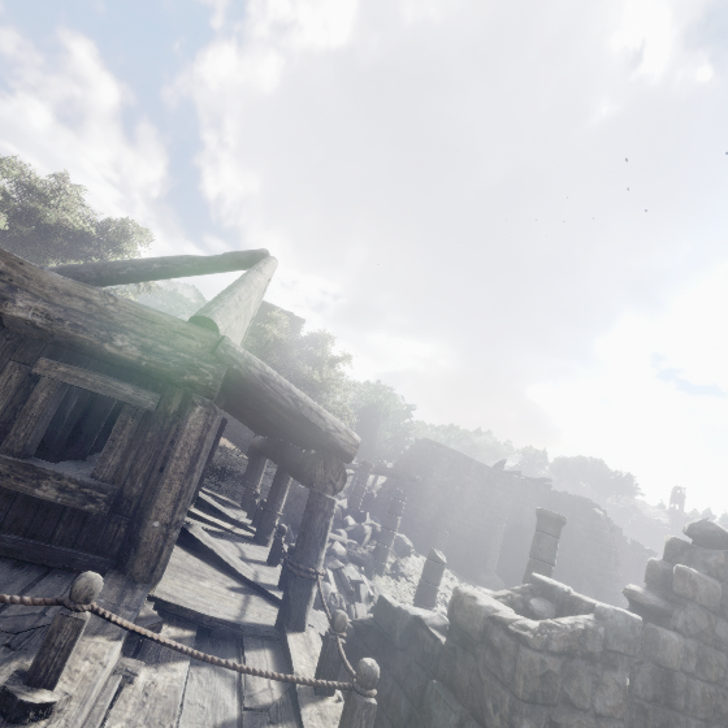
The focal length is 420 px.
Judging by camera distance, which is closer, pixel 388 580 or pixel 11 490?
pixel 11 490

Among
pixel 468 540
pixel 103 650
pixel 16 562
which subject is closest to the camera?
pixel 103 650

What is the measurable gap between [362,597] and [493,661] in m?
7.28

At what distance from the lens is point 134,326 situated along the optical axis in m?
5.44

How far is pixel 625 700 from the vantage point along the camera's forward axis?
14.3ft

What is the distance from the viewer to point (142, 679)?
3.85m

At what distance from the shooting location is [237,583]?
266 inches

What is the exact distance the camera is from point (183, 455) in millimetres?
5239

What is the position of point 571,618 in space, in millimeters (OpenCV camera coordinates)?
(2246, 2735, 4497)

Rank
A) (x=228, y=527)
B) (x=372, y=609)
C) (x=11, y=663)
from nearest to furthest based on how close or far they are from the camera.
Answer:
(x=11, y=663), (x=228, y=527), (x=372, y=609)

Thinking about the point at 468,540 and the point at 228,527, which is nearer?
the point at 228,527

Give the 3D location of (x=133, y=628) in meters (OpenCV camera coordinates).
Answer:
(-1.66, 1.92, 3.18)

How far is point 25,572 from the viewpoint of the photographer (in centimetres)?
449

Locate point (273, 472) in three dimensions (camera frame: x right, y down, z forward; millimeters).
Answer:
(-3988, 4849, 19061)

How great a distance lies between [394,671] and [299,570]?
2416 millimetres

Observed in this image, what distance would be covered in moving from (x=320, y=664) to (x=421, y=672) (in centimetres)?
219

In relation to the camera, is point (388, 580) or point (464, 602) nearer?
point (464, 602)

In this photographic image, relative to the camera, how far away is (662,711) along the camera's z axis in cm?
495

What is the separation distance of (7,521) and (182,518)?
1.72 m

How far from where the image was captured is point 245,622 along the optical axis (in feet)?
17.5

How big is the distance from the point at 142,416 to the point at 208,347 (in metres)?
1.15

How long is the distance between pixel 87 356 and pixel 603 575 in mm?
28142

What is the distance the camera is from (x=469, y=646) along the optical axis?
15.7 feet
